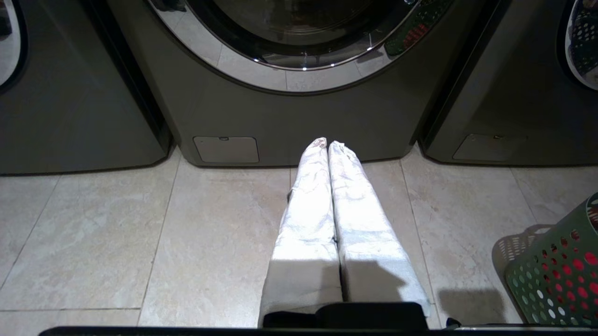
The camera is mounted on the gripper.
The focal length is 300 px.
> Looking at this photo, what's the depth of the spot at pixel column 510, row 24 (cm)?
56.8
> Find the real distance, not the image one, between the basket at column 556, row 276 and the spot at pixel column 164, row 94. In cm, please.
84.8
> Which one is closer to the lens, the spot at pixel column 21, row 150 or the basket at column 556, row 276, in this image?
basket at column 556, row 276
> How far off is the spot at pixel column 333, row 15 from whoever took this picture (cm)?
54.3
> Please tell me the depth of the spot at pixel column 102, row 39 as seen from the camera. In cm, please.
58.6
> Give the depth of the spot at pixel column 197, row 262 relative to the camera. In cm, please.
75.1
